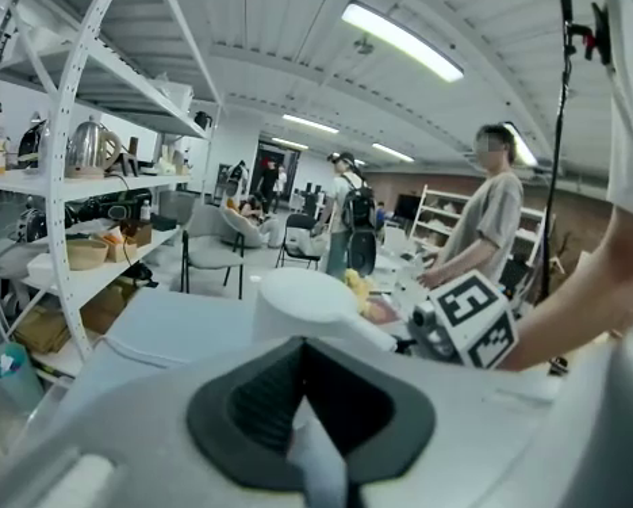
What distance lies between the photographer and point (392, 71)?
6.447ft

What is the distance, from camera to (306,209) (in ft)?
16.542

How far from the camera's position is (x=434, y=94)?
85.19 inches

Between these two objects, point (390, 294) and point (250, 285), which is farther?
point (390, 294)

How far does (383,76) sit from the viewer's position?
2137 millimetres

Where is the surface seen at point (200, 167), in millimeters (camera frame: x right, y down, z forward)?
(-3076, -2307, 4658)

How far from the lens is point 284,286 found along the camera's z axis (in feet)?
0.870

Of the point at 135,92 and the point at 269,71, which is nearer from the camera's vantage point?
the point at 135,92

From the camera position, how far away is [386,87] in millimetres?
2397

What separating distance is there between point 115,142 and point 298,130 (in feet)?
15.534

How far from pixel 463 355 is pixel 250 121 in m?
5.779

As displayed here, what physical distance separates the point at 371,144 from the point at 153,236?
4.779 metres

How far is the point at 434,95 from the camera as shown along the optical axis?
2.199 meters

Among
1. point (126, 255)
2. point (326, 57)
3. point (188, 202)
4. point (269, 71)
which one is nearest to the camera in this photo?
point (126, 255)

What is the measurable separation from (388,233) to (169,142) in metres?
3.257

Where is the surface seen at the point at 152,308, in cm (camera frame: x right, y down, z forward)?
(-43.0, 15.2, 43.8)

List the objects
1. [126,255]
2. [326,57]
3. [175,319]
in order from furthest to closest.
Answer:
[326,57]
[126,255]
[175,319]

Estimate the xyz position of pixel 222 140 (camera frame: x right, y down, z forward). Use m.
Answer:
(-2.372, -2.901, 4.417)

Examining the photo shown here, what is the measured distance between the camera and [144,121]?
1111mm

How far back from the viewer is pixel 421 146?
4.336 metres

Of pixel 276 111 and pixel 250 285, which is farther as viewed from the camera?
pixel 276 111

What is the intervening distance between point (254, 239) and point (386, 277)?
1954 millimetres

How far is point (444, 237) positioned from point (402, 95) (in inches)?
128.05
